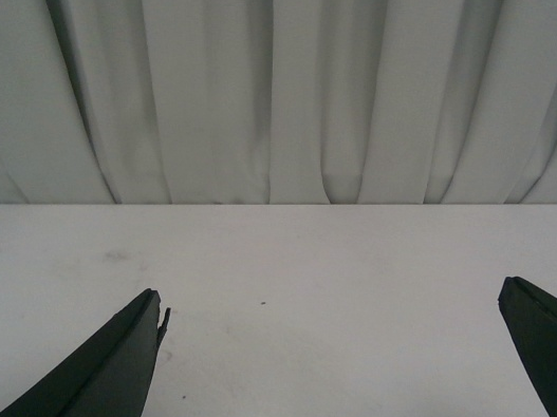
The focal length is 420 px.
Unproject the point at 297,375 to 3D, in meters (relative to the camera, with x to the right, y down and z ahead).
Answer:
(0.017, 0.151, 0.384)

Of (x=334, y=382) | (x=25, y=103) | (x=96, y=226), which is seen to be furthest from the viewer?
(x=96, y=226)

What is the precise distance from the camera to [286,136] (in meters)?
0.50

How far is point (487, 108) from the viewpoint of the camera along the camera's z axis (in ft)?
1.61

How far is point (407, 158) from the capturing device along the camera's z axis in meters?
0.52

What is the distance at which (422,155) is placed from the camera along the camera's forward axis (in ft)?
1.67

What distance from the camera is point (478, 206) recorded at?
24.67 inches

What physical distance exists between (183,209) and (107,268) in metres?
0.15

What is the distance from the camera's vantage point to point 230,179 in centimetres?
54.2

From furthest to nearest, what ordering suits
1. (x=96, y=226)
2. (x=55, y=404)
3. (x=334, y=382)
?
(x=96, y=226) > (x=334, y=382) > (x=55, y=404)

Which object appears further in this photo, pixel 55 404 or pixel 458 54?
pixel 458 54

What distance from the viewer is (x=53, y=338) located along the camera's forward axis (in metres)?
0.43

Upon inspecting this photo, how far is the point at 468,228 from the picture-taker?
0.59 meters

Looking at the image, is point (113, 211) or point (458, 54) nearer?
point (458, 54)

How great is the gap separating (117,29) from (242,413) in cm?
39.3

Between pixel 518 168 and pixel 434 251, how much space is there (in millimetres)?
148

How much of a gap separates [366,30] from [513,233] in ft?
1.15

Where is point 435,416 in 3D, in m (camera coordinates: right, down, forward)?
(0.130, 0.171, 0.348)

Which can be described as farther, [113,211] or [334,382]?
[113,211]

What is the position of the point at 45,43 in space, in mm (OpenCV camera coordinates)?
(-249, -177, 442)

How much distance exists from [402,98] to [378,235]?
0.19 meters

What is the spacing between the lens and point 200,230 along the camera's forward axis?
58.4cm

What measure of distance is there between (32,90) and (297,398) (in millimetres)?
434
